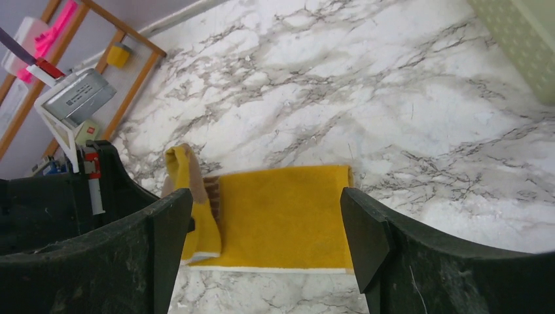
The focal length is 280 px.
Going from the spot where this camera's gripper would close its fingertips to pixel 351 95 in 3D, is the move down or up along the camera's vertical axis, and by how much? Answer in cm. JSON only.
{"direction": "up", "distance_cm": 10.1}

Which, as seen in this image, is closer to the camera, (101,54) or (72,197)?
(72,197)

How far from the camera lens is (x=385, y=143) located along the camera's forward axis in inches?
13.06

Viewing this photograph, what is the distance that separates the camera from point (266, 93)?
0.433 m

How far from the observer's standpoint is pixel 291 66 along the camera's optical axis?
0.423 m

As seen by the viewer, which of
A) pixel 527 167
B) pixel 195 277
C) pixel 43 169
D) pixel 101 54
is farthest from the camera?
pixel 101 54

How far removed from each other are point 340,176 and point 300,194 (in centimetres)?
5.7

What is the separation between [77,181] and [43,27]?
44.8 centimetres

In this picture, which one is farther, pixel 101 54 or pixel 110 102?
pixel 101 54

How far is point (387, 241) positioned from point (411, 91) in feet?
0.953

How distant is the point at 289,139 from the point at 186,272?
9.76 inches

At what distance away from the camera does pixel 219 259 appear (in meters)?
0.387

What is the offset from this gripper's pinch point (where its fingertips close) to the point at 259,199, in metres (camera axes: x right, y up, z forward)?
(-0.020, -0.035, 0.230)

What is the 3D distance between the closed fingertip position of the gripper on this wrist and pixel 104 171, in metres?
0.144

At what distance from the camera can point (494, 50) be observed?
0.990ft

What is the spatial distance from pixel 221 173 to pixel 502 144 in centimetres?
34.9

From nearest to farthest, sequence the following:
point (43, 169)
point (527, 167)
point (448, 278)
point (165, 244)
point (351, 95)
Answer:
point (448, 278) → point (165, 244) → point (527, 167) → point (351, 95) → point (43, 169)

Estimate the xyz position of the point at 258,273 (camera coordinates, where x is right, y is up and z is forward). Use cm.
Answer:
(-2.7, -14.8, 36.4)

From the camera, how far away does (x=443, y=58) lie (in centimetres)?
32.5

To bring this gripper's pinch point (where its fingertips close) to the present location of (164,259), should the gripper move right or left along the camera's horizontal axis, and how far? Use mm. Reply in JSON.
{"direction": "left", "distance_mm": 39}

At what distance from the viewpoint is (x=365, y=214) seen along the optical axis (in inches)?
4.38

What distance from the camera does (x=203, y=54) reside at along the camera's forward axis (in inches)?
20.62

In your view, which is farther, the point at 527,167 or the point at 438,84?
the point at 438,84

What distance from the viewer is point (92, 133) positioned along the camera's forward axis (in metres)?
0.586

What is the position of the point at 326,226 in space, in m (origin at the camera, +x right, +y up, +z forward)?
(0.055, -0.078, 0.328)

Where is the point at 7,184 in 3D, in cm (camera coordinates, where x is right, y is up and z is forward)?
(-19.3, -1.8, 19.9)

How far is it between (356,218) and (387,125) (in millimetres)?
240
